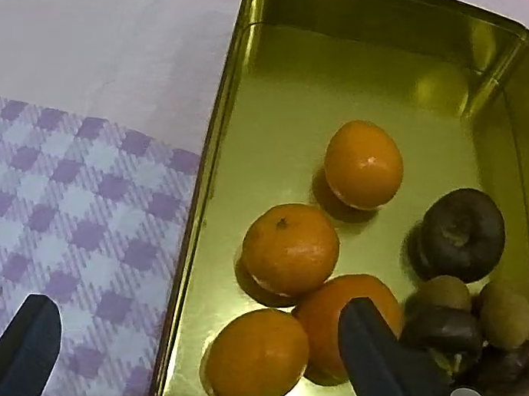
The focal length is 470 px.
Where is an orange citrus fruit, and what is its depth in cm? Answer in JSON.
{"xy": [363, 165], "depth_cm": 19.2}
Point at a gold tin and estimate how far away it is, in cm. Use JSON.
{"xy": [325, 47], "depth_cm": 26.5}
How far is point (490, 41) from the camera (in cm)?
23.5
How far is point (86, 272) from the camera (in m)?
0.199
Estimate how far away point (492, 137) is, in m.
0.236
